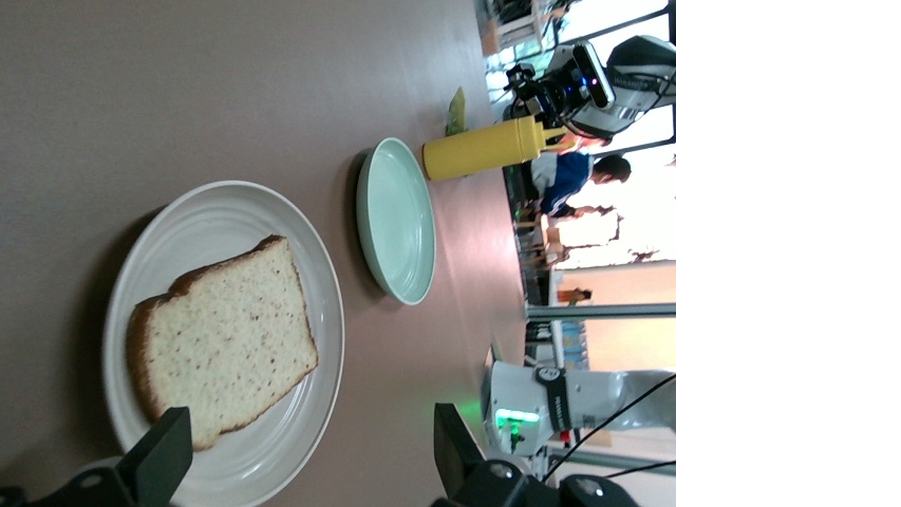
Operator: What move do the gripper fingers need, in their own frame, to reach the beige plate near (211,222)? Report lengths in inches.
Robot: Left 2.9 in, up 3.0 in, forward 4.1 in.
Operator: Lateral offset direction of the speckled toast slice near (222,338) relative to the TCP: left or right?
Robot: Left.
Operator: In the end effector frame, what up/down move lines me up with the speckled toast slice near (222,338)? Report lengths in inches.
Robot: Up 0.3 in.
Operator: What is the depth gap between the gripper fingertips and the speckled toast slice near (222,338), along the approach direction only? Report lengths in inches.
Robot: About 3.2 in.
